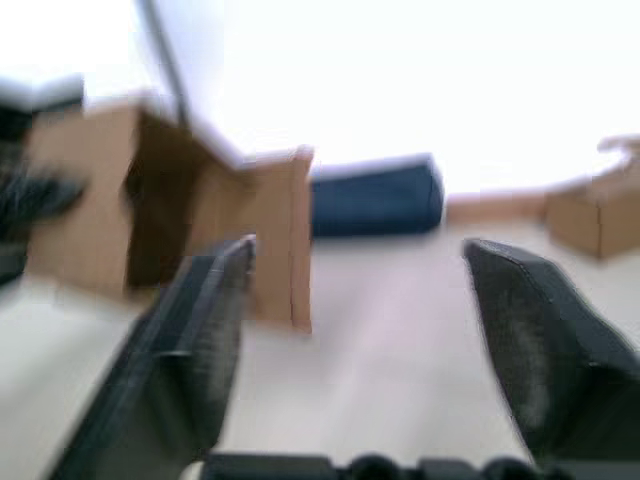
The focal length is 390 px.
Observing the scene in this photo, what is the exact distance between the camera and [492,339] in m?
0.087

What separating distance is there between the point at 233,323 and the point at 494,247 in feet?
0.200

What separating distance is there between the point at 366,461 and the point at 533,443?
0.033 metres

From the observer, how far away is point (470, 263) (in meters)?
0.101

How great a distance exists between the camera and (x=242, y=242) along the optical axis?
95mm

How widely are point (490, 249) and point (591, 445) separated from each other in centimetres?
4.1

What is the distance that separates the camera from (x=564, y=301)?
6.7 cm

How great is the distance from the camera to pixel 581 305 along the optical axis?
0.066 meters

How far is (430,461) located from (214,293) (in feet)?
0.148

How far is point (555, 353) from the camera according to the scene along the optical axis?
6.6cm

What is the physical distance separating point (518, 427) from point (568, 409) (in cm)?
1.4

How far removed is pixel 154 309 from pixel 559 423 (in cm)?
7.2

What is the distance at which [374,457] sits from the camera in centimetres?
6.2

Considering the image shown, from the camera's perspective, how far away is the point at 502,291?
0.270ft

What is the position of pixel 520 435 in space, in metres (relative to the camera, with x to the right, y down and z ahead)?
(0.039, 0.039, 0.075)

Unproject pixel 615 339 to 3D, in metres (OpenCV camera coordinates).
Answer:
(0.047, 0.016, 0.061)

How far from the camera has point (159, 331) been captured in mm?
64

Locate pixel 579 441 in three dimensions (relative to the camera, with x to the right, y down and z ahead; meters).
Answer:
(0.043, 0.034, 0.065)
